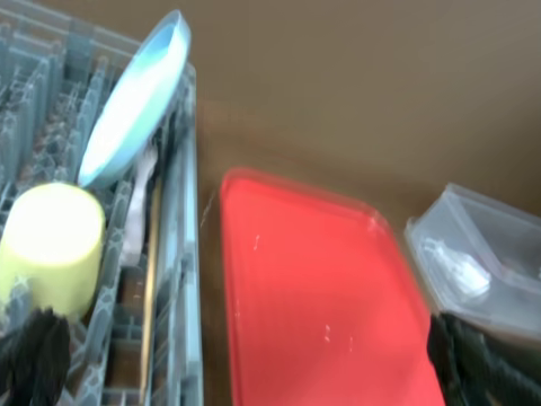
Of the yellow cup located at column 49, row 248 and the large red tray located at column 317, row 294, the one farther from the camera is the large red tray.
The distance of the large red tray located at column 317, row 294 from the yellow cup located at column 49, row 248 is about 31.4 cm.
The straight-line distance between point column 45, row 84 and point column 292, row 126 is 44.4 cm.
